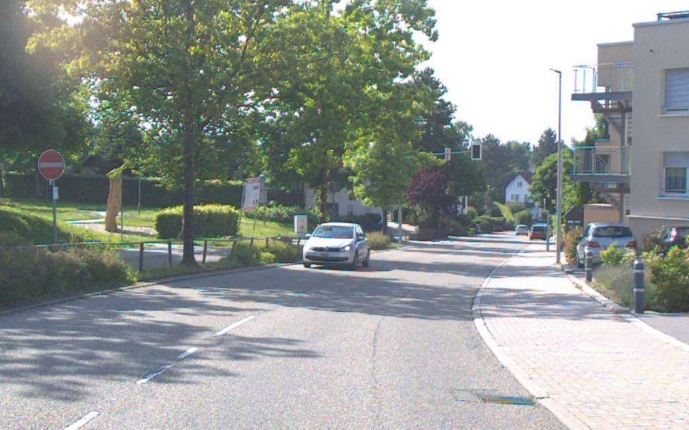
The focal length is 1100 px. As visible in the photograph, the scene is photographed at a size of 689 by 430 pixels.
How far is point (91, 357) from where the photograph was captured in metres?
12.0

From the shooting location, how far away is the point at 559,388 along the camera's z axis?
35.4 ft

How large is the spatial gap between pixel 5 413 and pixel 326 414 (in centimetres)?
257

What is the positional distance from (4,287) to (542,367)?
359 inches

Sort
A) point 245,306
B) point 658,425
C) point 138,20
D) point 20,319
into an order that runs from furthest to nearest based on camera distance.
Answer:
1. point 138,20
2. point 245,306
3. point 20,319
4. point 658,425

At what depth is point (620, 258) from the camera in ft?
101

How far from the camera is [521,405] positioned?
32.6 ft

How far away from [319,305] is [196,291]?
10.9 ft

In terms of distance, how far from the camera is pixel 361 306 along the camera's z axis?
67.5 feet

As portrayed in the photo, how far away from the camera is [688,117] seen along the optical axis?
41197 millimetres

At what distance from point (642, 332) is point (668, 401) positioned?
691cm

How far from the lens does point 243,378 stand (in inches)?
424

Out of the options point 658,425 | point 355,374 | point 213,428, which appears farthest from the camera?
point 355,374

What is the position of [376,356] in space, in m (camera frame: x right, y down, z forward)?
(0.37, 1.59, 13.01)

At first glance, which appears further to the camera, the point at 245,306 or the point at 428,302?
the point at 428,302

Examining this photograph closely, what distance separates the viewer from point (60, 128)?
41095 mm

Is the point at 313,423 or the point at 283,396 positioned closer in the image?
the point at 313,423

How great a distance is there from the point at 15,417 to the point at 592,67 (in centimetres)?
3874

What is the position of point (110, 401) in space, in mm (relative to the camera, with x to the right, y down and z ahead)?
(-1988, 1511, 9181)

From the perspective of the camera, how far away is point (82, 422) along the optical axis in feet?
26.7

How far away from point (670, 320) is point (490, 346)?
483 centimetres

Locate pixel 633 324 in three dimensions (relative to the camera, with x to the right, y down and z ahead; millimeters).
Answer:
(4529, 1649, 17730)

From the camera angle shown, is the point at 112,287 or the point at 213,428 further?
the point at 112,287
